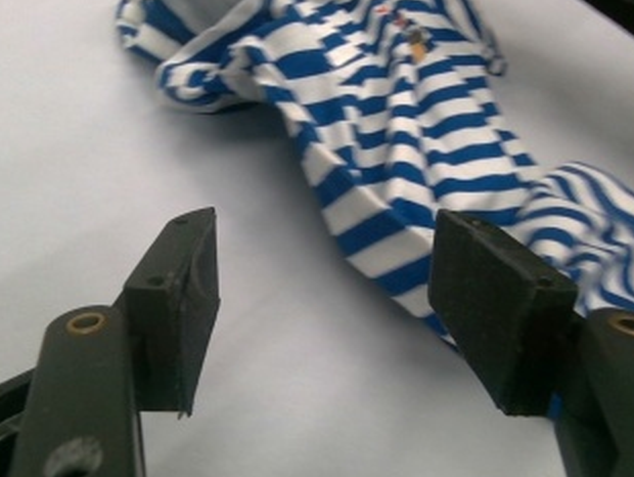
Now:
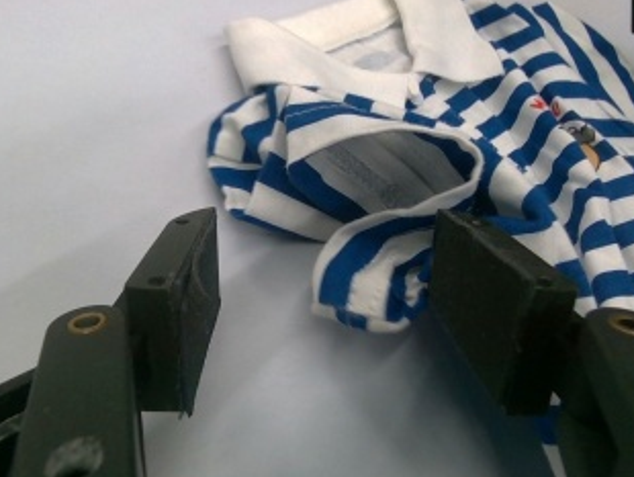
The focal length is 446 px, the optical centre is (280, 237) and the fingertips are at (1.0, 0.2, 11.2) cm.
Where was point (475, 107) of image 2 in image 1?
[338, 14]
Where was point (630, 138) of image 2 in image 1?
[455, 41]
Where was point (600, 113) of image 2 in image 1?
[435, 23]
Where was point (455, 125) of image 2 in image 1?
[318, 24]
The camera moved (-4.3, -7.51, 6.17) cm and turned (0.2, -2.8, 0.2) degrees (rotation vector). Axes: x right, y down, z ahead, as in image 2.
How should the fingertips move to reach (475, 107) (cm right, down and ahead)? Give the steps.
Match in image 1: (338, 14)
Lens distortion: small
Without the rotation = (338, 14) rotated by (-0.2, 2.8, -0.2) degrees = (359, 14)
Shift in x = 359 - 475 = -116 px
Pixels from centre = 359 - 280 = 79 px
Depth = (focal length * move right - pixels from centre * move ahead) / shift = (446 * (-4.3) - 79 * 6.17) / (-116) = (-1917.8 - 487.43) / (-116) = -2405.23 / (-116) = 20.7 cm
Right of the camera = (x - centre x) * depth / focal length = (475 - 280) * 20.7 / 446 = 9.1 cm
Down from the camera = (y - centre y) * depth / focal length = (107 - 237) * 20.7 / 446 = -6.0 cm
Offset = (right, down, depth) - fingertips = (9.1, -6.0, 20.7) - (1.0, 0.2, 11.2) = (8.1, -6.2, 9.5) cm
Is that point where the fingertips would close? no
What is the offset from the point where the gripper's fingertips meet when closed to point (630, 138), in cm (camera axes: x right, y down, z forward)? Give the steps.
Match in image 1: (455, 41)
Lens distortion: small
Without the rotation = (455, 41) rotated by (-0.2, 2.8, -0.2) degrees = (480, 38)
Shift in x = 480 - 630 = -150 px
Pixels from centre = 480 - 280 = 200 px
Depth = (focal length * move right - pixels from centre * move ahead) / shift = (446 * (-4.3) - 200 * 6.17) / (-150) = (-1917.8 - 1234) / (-150) = -3151.8 / (-150) = 21.0 cm
Right of the camera ≈ 16.7 cm
Down from the camera ≈ -4.8 cm
Offset = (right, down, depth) - fingertips = (16.7, -4.8, 21.0) - (1.0, 0.2, 11.2) = (15.7, -5.0, 9.8) cm
Is that point where the fingertips would close? no
